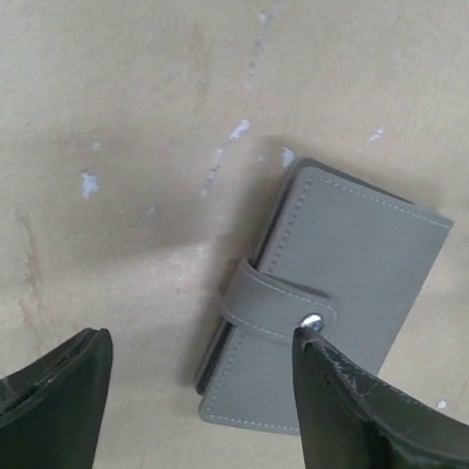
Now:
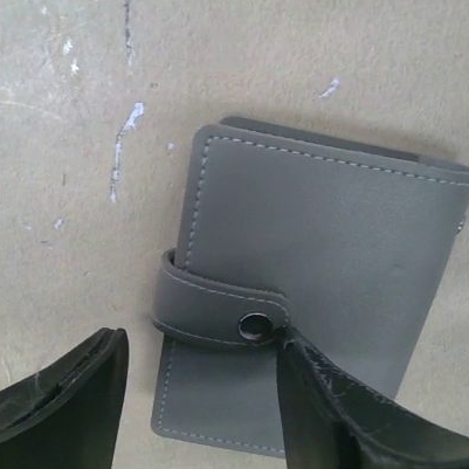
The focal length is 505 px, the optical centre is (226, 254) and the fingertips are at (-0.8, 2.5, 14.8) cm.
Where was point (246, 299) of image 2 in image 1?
[310, 302]
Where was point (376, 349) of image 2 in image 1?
[374, 343]
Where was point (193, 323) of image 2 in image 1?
[262, 318]
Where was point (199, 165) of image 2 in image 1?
[299, 197]
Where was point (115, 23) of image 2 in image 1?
[245, 55]
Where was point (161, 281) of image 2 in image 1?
[239, 278]
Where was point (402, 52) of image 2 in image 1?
[422, 119]
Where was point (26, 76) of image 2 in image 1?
[161, 80]
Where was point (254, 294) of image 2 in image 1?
[316, 298]
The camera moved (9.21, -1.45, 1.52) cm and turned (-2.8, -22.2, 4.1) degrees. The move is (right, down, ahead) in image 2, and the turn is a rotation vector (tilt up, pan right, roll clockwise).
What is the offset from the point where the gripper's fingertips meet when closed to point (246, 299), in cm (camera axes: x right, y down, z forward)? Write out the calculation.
Same point in image 1: (310, 302)
Lens distortion: small
Without the rotation = (310, 302) rotated by (2.8, 22.2, -4.1) degrees = (539, 268)
Disparity in x = 539 − 246 = 293 px
Pixels from centre = 539 − 226 = 313 px
Depth = (focal length × move right − pixels from centre × move ahead) / disparity = (505 × 9.21 − 313 × 1.52) / 293 = (4651.05 − 475.76) / 293 = 4175.29 / 293 = 14.3 cm
Right of the camera = (x − centre x) × depth / focal length = (246 − 226) × 14.3 / 505 = 0.6 cm
Down from the camera = (y − centre y) × depth / focal length = (299 − 254) × 14.3 / 505 = 1.3 cm
Offset = (right, down, depth) − fingertips = (0.6, 1.3, 14.3) − (-0.8, 2.5, 14.8) = (1.4, -1.2, -0.5) cm
Between the fingers? maybe
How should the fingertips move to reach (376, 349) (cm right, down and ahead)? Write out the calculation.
Same point in image 1: (374, 343)
Lens distortion: small
Without the rotation = (374, 343) rotated by (2.8, 22.2, -4.1) degrees = (633, 314)
Disparity in x = 633 − 376 = 257 px
Pixels from centre = 633 − 226 = 407 px
Depth = (focal length × move right − pixels from centre × move ahead) / disparity = (505 × 9.21 − 407 × 1.52) / 257 = (4651.05 − 618.64) / 257 = 4032.41 / 257 = 15.7 cm
Right of the camera = (x − centre x) × depth / focal length = (376 − 226) × 15.7 / 505 = 4.7 cm
Down from the camera = (y − centre y) × depth / focal length = (349 − 254) × 15.7 / 505 = 3.0 cm
Offset = (right, down, depth) − fingertips = (4.7, 3.0, 15.7) − (-0.8, 2.5, 14.8) = (5.5, 0.5, 0.9) cm
Between the fingers? no
